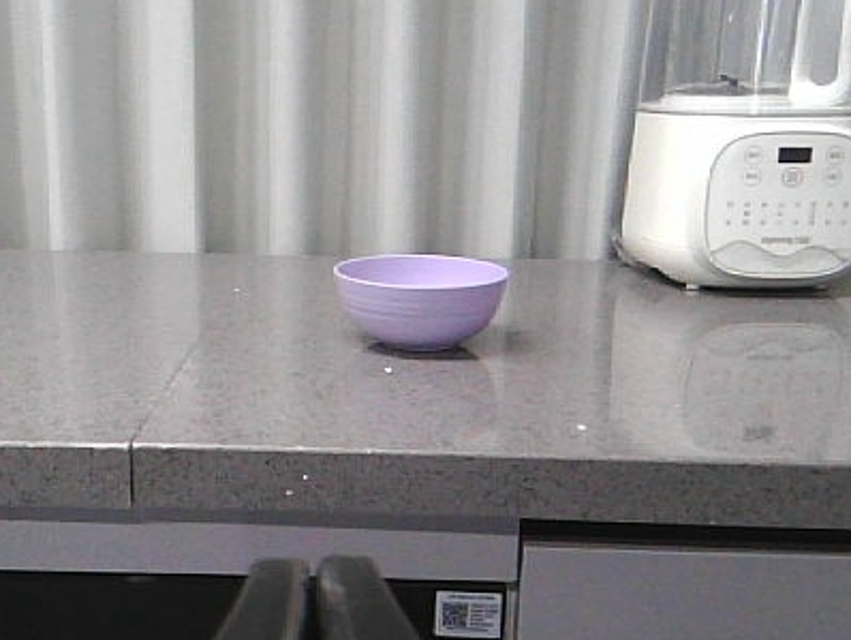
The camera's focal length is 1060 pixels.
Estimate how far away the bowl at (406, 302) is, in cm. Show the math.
Actual size: about 11.6 cm
Opposite edges: (343, 302), (499, 302)
Size in the image = 499 - 343 = 156 px
Distance from the camera = focal length * actual size / size in the image = 1060 * 11.6 / 156 = 78.8 cm
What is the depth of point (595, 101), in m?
1.19
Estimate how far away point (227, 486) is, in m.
0.61
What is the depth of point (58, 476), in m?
0.61
